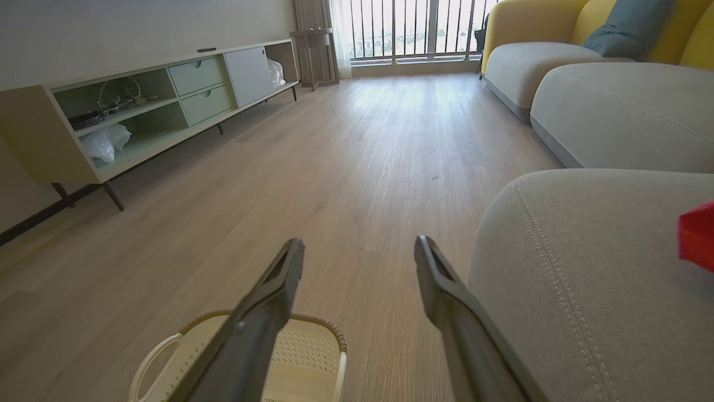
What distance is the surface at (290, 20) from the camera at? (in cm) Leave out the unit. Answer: 300.6
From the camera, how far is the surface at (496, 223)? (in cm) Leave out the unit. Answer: 41.7
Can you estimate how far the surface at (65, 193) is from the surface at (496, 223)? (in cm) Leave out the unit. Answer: 170.7
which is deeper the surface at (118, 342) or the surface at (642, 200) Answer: surface at (118, 342)
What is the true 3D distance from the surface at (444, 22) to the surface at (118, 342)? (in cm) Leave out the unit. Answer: 381.0
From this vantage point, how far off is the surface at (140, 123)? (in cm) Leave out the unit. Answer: 140.5
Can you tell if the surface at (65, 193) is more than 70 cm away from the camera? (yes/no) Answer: Yes
